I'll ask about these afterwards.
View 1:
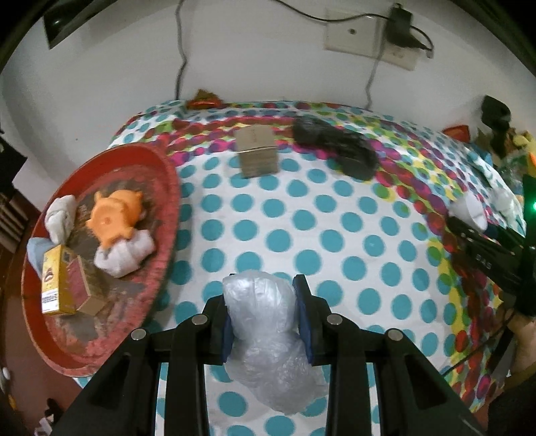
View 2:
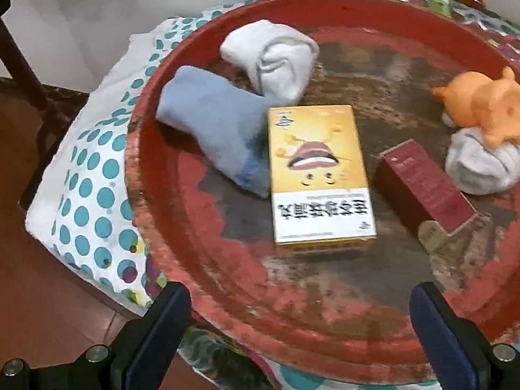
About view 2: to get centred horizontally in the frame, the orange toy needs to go left.
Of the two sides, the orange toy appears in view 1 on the left.
